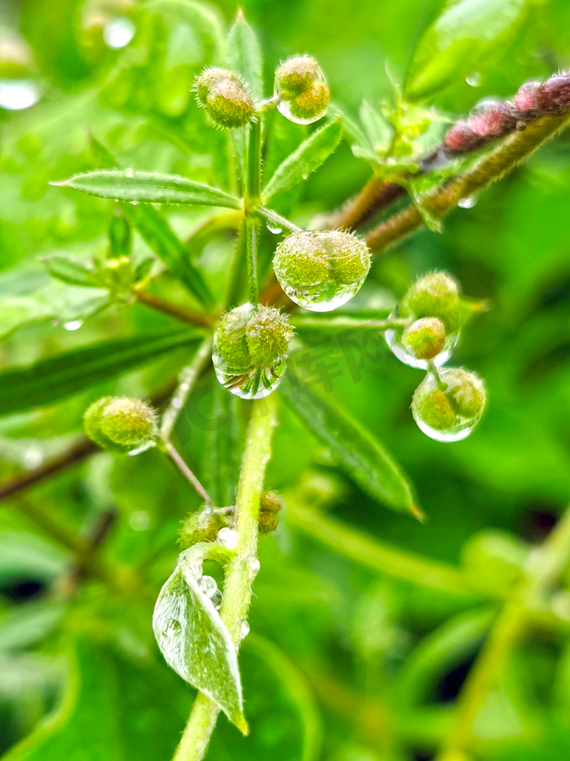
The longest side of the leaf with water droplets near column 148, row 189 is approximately 10 mm.
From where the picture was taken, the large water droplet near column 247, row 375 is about 63 mm away.
